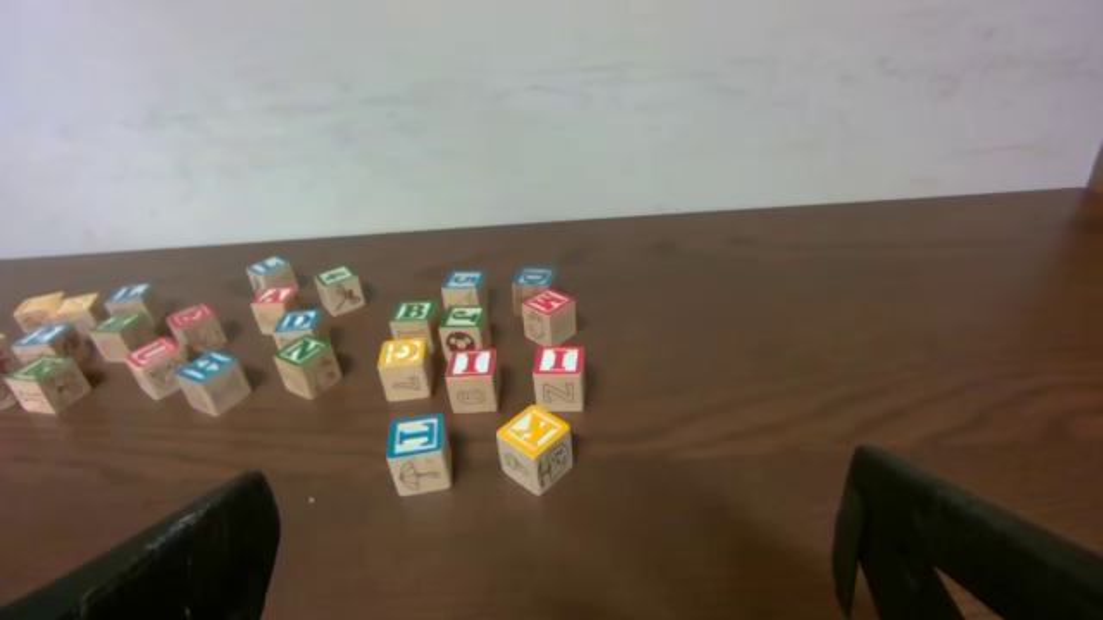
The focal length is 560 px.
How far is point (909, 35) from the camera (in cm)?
53.0
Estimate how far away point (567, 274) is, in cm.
51.8
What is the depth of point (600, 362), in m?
0.40
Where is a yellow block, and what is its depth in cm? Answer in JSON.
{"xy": [535, 450], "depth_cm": 29.1}
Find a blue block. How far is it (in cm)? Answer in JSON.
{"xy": [417, 452], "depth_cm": 29.7}
